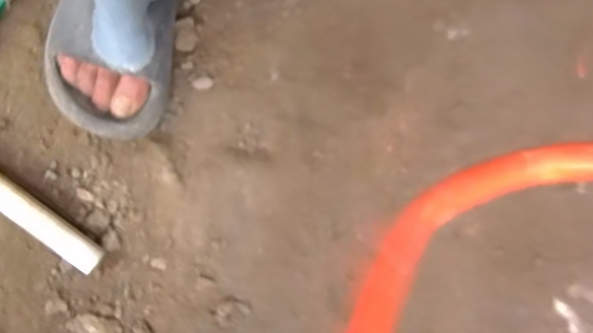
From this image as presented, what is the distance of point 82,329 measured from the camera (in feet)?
1.550

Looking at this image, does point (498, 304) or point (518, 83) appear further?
point (518, 83)

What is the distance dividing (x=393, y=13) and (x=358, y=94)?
0.355ft

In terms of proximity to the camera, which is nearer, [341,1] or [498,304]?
[498,304]

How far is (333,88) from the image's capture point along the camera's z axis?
0.592m

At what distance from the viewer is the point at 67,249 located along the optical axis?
18.62 inches

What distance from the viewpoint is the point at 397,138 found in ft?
1.916

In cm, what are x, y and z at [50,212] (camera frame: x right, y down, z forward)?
(-22.0, 4.2, 47.6)

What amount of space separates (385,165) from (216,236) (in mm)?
180

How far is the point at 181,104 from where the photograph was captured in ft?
1.835

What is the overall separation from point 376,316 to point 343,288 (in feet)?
0.596

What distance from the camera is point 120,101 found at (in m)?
0.509

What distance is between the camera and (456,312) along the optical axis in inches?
21.63

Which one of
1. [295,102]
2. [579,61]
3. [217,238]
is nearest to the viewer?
[217,238]

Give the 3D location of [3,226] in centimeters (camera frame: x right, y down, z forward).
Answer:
(-26.7, 5.6, 48.0)

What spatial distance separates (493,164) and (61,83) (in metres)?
0.364

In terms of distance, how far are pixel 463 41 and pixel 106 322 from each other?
462 millimetres

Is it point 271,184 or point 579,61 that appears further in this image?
point 579,61

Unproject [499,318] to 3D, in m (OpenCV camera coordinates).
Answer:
(0.176, 0.136, 0.552)

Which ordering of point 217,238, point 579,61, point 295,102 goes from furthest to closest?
point 579,61 > point 295,102 > point 217,238

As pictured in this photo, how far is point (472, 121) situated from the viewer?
2.004ft

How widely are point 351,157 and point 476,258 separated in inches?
5.80

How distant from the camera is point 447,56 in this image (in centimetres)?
63.2
